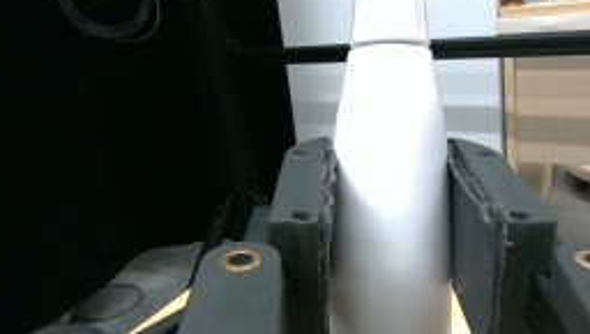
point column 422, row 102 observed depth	10 cm
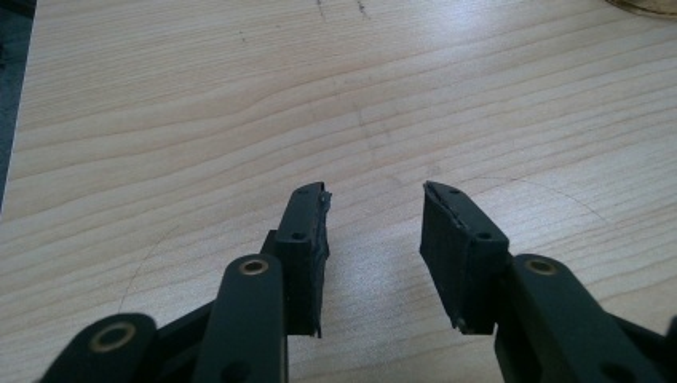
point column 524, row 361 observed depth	6 cm
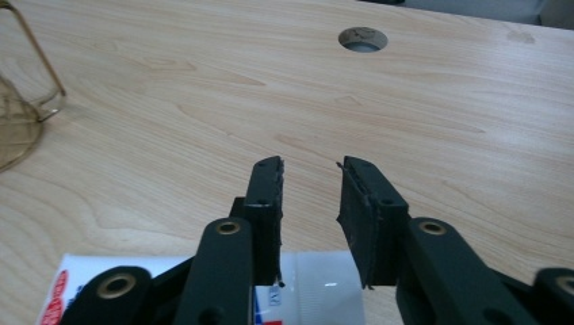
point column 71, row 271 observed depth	15 cm
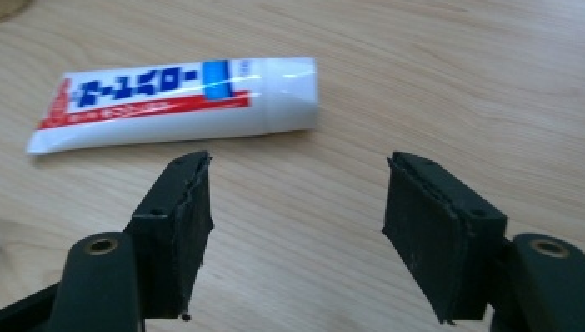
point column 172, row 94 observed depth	17 cm
